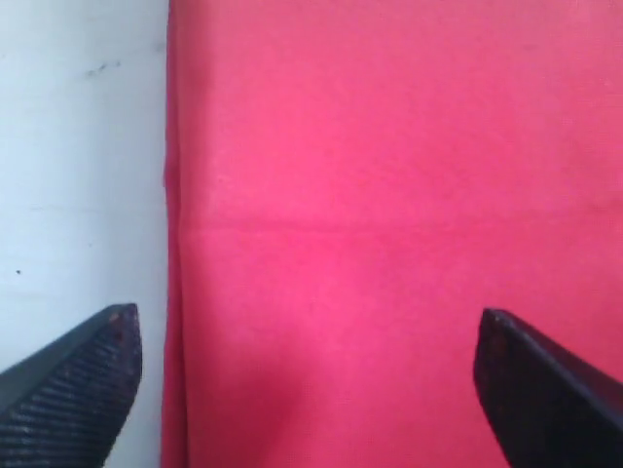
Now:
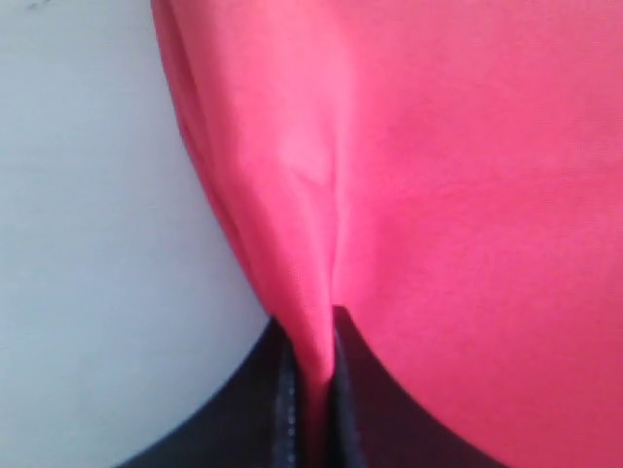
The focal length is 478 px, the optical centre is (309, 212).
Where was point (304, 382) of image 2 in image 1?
on the gripper
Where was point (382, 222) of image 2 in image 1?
[385, 255]
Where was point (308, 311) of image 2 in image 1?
moved
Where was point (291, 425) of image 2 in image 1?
on the gripper
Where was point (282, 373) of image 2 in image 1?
on the gripper
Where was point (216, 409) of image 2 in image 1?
on the gripper
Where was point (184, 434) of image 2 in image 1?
on the gripper
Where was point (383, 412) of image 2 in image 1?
on the gripper
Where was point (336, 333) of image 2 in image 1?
on the gripper
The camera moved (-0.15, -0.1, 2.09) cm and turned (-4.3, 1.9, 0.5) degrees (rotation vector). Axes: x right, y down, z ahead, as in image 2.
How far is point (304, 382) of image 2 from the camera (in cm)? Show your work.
Same point in image 1: it moves with the camera, so can't triangulate
Estimated depth: about 9.0 cm
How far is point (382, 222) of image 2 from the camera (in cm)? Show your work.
Same point in image 1: (385, 255)
Lens distortion: small
With the camera's turn undone = (385, 255) rotated by (4.3, -1.9, -0.5) degrees = (369, 218)
Shift in x = 369 - 382 = -13 px
Pixels from centre = 369 - 309 = 60 px
Depth = (focal length * move right - pixels from centre * move ahead) / shift = (478 * (-0.15) - 60 * 2.09) / (-13) = (-71.7 - 125.4) / (-13) = -197.1 / (-13) = 15.2 cm
